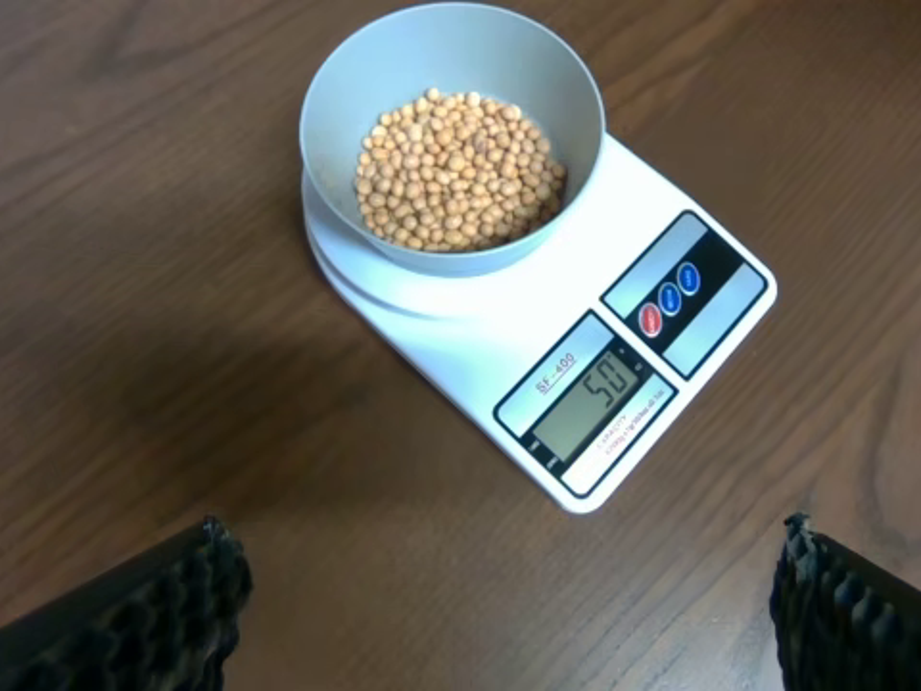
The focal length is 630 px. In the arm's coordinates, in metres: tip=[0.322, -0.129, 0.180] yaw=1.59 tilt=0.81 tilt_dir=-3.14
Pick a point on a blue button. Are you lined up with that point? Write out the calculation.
Blue button: pixel (687, 271)
Spot straight below the gripper: (504, 575)
Gap right in the picture ~ 0.086 m
Gap up in the picture ~ 0.137 m
Picture right, in the arm's axes = (cos(yaw), sin(yaw)) = (cos(1.59), sin(1.59)) = (-0.019, 1.000)
Picture up, in the arm's axes = (-sin(yaw), cos(yaw)) = (-1.000, -0.019)
Move = gap right * picture right + gap up * picture up = 0.086 * (-0.019, 1.000) + 0.137 * (-1.000, -0.019) = (-0.139, 0.083) m
Goal = tip + move = (0.322, -0.129) + (-0.139, 0.083) = (0.183, -0.046) m
Length of the move = sqrt((-0.139)**2 + 0.083**2) = 0.162 m
Lined up (within 0.02 m)? 0.162 >= 0.02, so no
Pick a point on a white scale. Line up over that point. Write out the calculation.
White scale: pixel (572, 344)
Spot straight below the gripper: (504, 575)
Gap right in the picture ~ 0.030 m
Gap up in the picture ~ 0.098 m
Picture right, in the arm's axes = (cos(yaw), sin(yaw)) = (cos(1.59), sin(1.59)) = (-0.019, 1.000)
Picture up, in the arm's axes = (-sin(yaw), cos(yaw)) = (-1.000, -0.019)
Move = gap right * picture right + gap up * picture up = 0.030 * (-0.019, 1.000) + 0.098 * (-1.000, -0.019) = (-0.099, 0.028) m
Goal = tip + move = (0.322, -0.129) + (-0.099, 0.028) = (0.223, -0.101) m
Length of the move = sqrt((-0.099)**2 + 0.028**2) = 0.103 m
Lined up already (within 0.02 m)? 0.103 >= 0.02, so no
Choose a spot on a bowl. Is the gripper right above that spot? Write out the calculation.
Bowl: pixel (457, 47)
Spot straight below the gripper: (504, 575)
Gap right in the picture ~ -0.024 m
Gap up in the picture ~ 0.221 m
Picture right, in the arm's axes = (cos(yaw), sin(yaw)) = (cos(1.59), sin(1.59)) = (-0.019, 1.000)
Picture up, in the arm's axes = (-sin(yaw), cos(yaw)) = (-1.000, -0.019)
Move = gap right * picture right + gap up * picture up = -0.024 * (-0.019, 1.000) + 0.221 * (-1.000, -0.019) = (-0.221, -0.028) m
Goal = tip + move = (0.322, -0.129) + (-0.221, -0.028) = (0.101, -0.157) m
Length of the move = sqrt((-0.221)**2 + (-0.028)**2) = 0.223 m
Lined up (within 0.02 m)? 0.223 >= 0.02, so no
